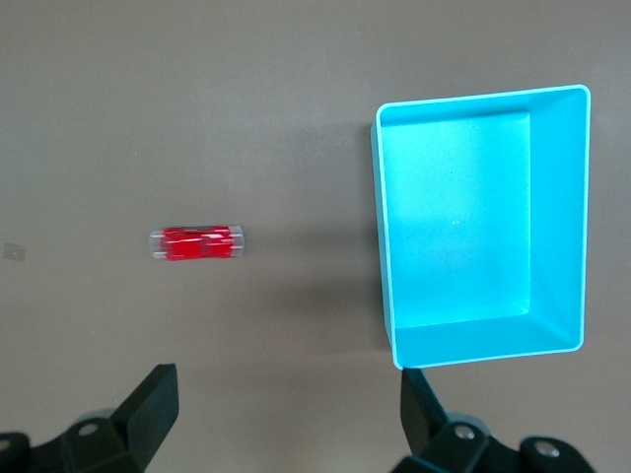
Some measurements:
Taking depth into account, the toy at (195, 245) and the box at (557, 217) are 485 mm apart.
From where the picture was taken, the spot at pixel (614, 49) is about 513 mm away.
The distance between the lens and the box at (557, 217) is 497 mm.
